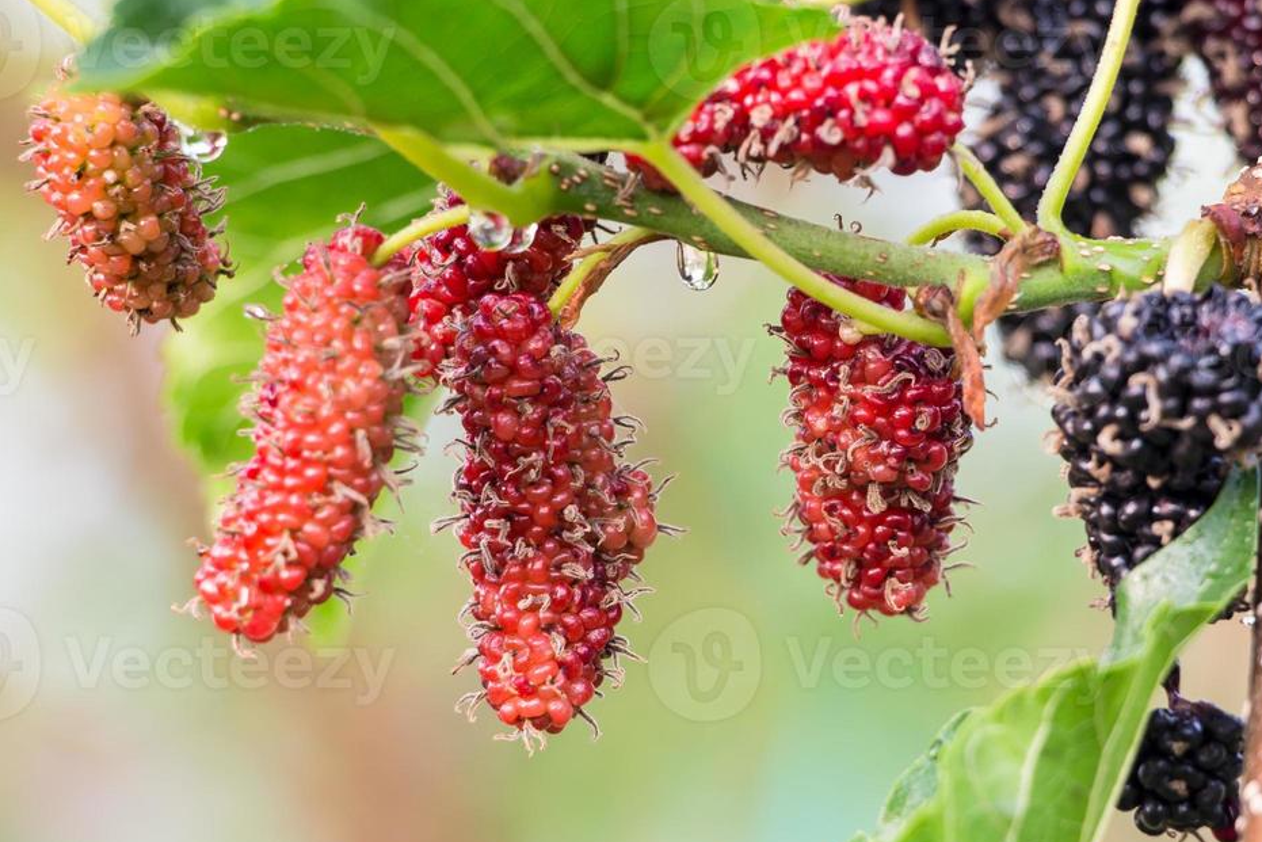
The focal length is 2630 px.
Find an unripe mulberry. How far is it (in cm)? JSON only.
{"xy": [540, 513], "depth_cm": 17.7}
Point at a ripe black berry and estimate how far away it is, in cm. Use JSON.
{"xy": [1166, 412], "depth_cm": 16.6}
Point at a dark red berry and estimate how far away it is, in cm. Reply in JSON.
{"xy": [313, 438], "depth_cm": 16.4}
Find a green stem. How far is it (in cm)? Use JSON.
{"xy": [1104, 68], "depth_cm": 18.8}
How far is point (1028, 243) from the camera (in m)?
0.176
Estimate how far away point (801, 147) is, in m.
0.175
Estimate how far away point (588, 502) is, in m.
0.178
